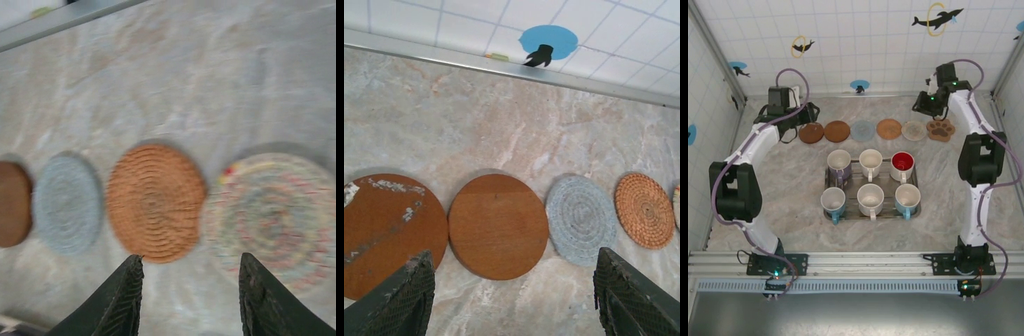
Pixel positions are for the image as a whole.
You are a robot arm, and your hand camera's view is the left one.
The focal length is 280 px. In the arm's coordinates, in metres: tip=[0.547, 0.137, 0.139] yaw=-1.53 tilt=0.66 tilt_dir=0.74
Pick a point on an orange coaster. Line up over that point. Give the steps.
Orange coaster: pixel (155, 201)
Spot straight below the gripper: (262, 220)
Gap right in the picture ≈ -0.095 m
Gap up in the picture ≈ 0.012 m
Picture right, in the arm's axes = (cos(yaw), sin(yaw)) = (cos(-1.53), sin(-1.53)) = (0.041, -0.999)
Picture up, in the arm's axes = (-sin(yaw), cos(yaw)) = (0.999, 0.041)
Move = gap right * picture right + gap up * picture up = -0.095 * (0.041, -0.999) + 0.012 * (0.999, 0.041) = (0.008, 0.095) m
Goal = tip + move = (0.547, 0.137) + (0.008, 0.095) = (0.555, 0.232) m
Length of the move = sqrt(0.008^2 + 0.095^2) = 0.095 m
Lined up before the move (within 0.02 m)? 0.095 >= 0.02, so no
